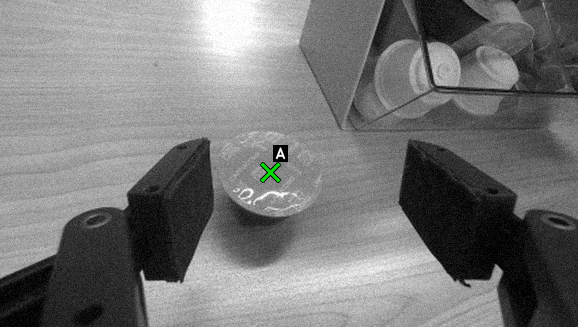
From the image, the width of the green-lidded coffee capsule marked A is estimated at 52mm.
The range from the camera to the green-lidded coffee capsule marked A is 147mm.
